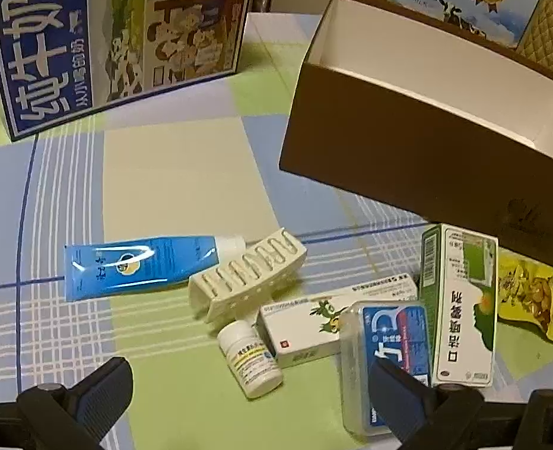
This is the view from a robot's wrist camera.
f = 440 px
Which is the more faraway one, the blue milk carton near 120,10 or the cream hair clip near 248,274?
The blue milk carton.

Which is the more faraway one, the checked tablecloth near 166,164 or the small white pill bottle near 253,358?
The checked tablecloth.

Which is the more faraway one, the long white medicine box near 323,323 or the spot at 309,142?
The spot at 309,142.

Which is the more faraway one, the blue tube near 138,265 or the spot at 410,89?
The spot at 410,89.

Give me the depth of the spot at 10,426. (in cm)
7.8 cm.

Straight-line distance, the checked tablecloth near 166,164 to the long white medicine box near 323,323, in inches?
8.5 in.

